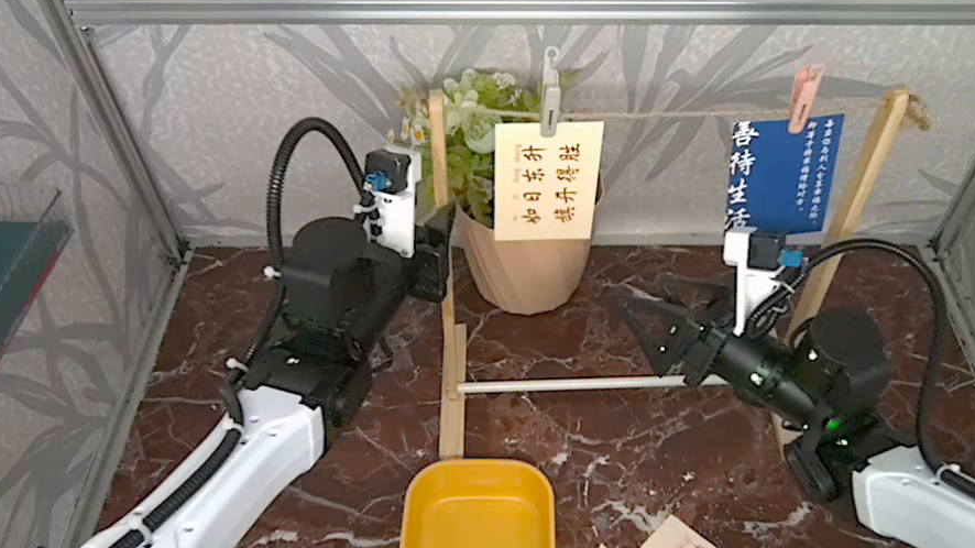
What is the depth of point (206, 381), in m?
1.076
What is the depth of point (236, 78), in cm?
105.8
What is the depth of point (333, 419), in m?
0.618
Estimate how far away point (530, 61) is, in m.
1.044
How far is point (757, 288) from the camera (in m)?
0.699
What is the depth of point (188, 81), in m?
1.062
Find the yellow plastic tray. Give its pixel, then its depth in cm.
(466, 533), 92.1 cm
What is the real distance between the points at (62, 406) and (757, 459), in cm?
85.8
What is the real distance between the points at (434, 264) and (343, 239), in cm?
11.3
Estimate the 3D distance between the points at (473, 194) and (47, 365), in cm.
54.8
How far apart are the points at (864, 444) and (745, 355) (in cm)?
11.9
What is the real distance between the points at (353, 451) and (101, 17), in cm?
59.5
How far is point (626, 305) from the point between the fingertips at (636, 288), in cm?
4.5
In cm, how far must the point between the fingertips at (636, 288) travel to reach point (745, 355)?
12.2
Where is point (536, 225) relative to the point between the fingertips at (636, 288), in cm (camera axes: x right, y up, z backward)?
-9.5, 6.5, -4.4
